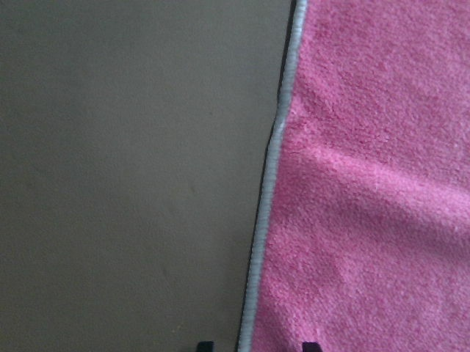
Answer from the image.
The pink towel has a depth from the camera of 16.9cm.
